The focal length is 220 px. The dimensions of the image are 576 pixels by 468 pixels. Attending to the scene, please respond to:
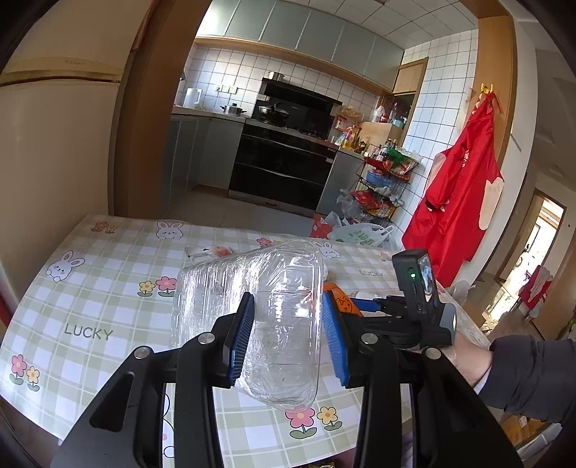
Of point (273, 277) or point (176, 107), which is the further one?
point (176, 107)

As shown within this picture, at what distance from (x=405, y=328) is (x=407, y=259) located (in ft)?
0.253

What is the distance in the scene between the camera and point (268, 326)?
12.3 cm

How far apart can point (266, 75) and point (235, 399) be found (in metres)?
2.751

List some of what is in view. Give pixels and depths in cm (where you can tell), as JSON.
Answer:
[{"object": "checked table", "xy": [89, 309]}, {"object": "clear plastic clamshell box", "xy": [266, 309]}, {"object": "packet", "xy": [338, 298]}, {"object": "kitchen rack", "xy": [385, 187], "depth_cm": 155.1}]

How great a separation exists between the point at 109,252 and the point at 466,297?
1743 mm

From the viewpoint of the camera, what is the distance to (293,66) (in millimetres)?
1979

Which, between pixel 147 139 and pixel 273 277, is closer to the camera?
pixel 273 277

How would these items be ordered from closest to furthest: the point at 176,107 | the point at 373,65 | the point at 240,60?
1. the point at 176,107
2. the point at 373,65
3. the point at 240,60

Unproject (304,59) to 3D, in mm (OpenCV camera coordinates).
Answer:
(193, -1906, 1768)

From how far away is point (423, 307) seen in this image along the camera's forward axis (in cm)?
20.2

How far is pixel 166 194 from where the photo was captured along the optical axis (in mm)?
1261

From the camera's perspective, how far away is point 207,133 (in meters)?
1.803

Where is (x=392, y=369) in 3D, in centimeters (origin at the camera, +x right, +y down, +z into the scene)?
(3.5, 4.3, 5.8)

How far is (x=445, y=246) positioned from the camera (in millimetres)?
819

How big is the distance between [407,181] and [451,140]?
0.534 meters

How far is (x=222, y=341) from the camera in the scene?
74 millimetres

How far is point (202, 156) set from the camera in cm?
191.1
